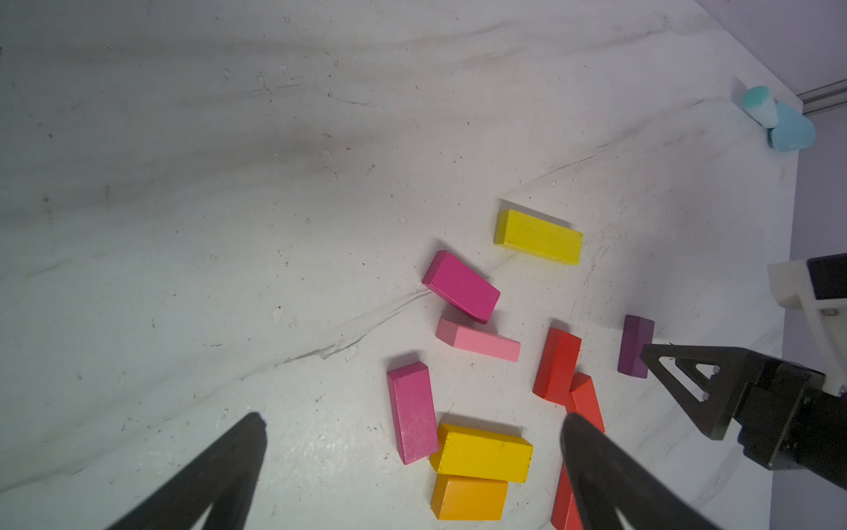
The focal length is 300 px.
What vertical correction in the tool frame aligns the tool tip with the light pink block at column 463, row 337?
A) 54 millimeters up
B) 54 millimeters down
B

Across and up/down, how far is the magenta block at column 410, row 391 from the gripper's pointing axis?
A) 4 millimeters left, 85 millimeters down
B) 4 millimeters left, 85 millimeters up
A

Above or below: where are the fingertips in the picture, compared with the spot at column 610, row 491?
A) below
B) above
B

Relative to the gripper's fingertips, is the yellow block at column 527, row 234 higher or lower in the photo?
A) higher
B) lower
A

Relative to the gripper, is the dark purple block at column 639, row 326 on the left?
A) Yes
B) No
B

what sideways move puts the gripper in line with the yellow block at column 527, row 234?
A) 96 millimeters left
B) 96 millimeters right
B

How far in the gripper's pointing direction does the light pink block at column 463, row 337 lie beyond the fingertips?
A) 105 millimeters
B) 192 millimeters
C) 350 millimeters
A

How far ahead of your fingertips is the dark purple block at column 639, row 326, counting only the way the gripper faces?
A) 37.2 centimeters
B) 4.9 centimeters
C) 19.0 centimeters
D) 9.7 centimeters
C

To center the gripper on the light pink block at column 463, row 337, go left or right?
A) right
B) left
A

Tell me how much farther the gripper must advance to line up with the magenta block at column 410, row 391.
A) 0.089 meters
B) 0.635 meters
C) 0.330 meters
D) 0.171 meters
A

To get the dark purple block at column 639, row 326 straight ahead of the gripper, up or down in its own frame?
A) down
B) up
A

